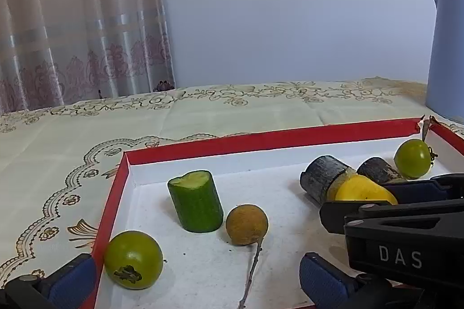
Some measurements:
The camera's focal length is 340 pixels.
The green tomato at 133,255 is roughly 3.4 cm across.
The picture puts the stem at 242,304 at a depth of 17.6 cm.
The camera sees the green tomato at 133,255 at a depth of 17.9 cm.
